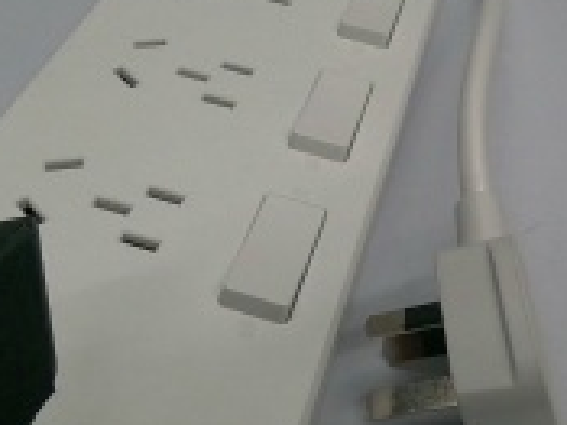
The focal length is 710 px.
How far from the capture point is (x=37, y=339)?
0.088 metres

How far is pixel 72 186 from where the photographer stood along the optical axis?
15.3 cm

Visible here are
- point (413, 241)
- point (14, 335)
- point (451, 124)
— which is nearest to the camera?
point (14, 335)

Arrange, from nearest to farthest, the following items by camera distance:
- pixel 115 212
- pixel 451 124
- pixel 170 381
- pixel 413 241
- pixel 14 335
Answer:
pixel 14 335 < pixel 170 381 < pixel 115 212 < pixel 413 241 < pixel 451 124

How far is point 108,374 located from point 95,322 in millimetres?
11

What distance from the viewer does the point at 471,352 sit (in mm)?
124

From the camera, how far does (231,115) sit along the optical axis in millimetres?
169

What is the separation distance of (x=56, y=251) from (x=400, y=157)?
0.097 meters

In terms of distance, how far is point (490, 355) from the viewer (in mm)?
122

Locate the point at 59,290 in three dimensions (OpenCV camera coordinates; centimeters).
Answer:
(-4.2, 1.5, 13.7)

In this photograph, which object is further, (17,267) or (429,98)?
(429,98)

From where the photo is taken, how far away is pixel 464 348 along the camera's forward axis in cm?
12.5

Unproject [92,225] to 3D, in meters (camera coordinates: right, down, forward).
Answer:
(-0.039, 0.003, 0.147)

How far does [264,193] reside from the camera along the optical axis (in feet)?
0.505

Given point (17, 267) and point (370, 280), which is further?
point (370, 280)

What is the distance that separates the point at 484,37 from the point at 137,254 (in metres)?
0.116

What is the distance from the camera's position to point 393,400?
144 mm

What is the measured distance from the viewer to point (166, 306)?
0.136 m

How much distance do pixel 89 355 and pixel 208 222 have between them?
3.7cm

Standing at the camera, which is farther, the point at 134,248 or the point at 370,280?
the point at 370,280

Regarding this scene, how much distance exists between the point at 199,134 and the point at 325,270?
0.046m

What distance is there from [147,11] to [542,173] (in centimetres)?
11.7

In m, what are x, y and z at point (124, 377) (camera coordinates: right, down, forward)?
(-0.028, 0.029, 0.126)
